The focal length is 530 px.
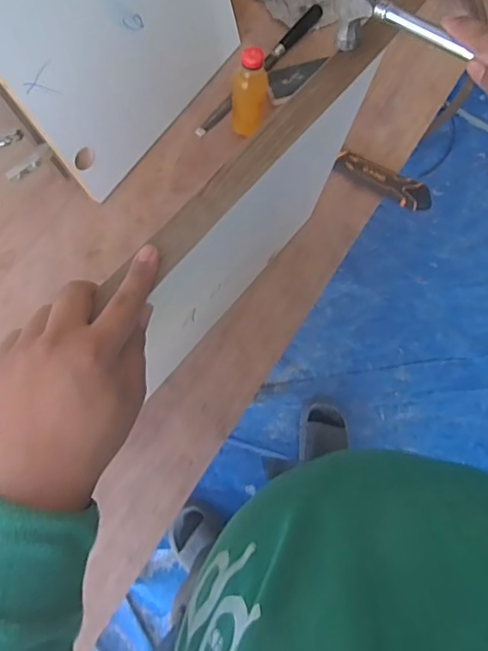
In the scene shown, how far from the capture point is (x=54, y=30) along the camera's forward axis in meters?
0.571

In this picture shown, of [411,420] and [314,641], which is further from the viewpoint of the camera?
[411,420]

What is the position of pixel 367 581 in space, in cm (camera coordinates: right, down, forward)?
(5.8, 11.8, 27.8)

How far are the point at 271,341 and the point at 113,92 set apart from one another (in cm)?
41.8

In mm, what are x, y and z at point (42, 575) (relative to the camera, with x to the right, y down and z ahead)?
(-106, 127, 303)

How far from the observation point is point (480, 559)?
10.44 inches

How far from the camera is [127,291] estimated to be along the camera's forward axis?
0.349 m

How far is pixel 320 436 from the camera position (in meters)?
1.304

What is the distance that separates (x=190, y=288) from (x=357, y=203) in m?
0.299

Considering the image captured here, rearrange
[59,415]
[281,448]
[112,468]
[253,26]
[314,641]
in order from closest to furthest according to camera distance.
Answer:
[314,641] → [59,415] → [112,468] → [253,26] → [281,448]

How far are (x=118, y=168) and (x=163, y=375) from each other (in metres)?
0.318

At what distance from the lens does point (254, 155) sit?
15.50 inches

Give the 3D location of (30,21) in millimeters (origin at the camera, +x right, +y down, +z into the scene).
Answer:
(-242, -344, 544)

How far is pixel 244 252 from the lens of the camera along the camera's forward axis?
75.9 centimetres

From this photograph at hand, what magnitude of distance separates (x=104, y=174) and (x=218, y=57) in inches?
11.17

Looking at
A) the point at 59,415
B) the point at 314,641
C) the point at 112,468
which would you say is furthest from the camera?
the point at 112,468

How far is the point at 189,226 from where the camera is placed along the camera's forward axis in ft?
1.258

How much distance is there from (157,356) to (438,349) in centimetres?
92.4

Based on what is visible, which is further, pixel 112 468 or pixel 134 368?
pixel 112 468

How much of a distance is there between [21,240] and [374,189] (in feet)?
1.809

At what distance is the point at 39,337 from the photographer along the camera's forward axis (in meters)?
0.327

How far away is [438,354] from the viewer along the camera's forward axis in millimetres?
1417
